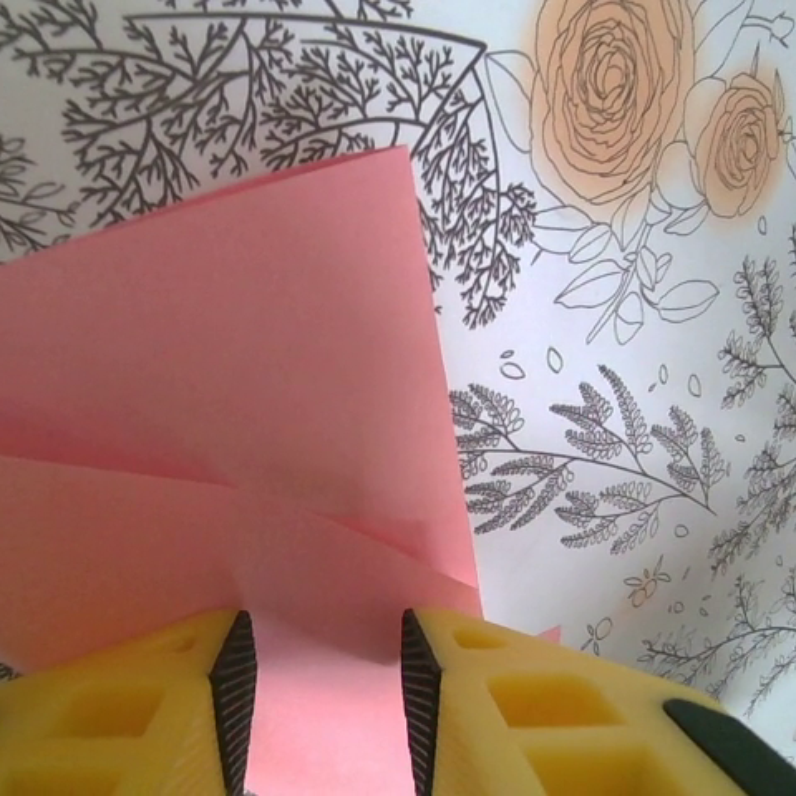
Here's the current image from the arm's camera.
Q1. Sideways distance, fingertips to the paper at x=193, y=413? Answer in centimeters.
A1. left: 1.6 cm

